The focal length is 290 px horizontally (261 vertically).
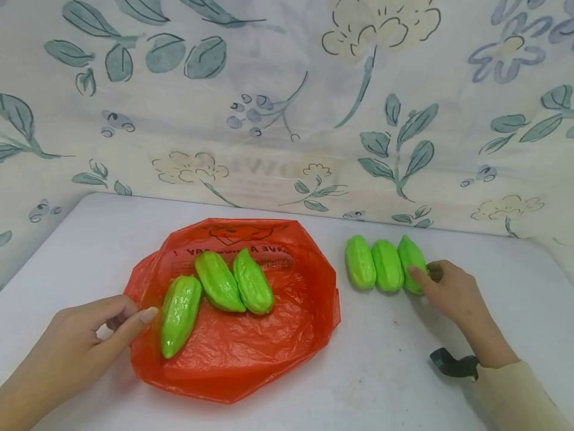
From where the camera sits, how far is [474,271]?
1.698 ft

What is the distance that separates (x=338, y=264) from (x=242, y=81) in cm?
37.1

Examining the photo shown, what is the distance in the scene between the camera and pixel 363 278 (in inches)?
19.04

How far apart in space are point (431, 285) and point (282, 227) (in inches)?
10.11

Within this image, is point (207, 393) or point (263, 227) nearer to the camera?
point (207, 393)

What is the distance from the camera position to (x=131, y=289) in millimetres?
400

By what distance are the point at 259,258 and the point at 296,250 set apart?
3.06 inches

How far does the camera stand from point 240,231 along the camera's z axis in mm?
465

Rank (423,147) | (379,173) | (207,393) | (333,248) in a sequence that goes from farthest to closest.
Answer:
(333,248) > (379,173) > (423,147) > (207,393)

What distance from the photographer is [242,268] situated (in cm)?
46.8

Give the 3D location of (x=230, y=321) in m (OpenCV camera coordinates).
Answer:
(-0.085, 0.178, 0.447)

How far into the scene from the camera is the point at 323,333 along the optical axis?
15.67 inches

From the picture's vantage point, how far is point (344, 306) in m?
0.48

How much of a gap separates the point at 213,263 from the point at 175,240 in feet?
0.27

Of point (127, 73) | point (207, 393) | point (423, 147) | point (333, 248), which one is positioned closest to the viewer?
point (207, 393)

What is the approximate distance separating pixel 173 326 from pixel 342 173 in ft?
1.23

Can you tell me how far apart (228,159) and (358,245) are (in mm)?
289

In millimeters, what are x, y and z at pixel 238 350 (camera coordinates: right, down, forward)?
(-68, 212, 418)

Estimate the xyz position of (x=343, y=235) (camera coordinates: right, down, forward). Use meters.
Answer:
(0.121, 0.047, 0.609)

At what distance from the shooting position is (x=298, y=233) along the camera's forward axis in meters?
0.47

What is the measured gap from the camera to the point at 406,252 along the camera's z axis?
531 millimetres

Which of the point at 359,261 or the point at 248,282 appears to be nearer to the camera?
the point at 248,282
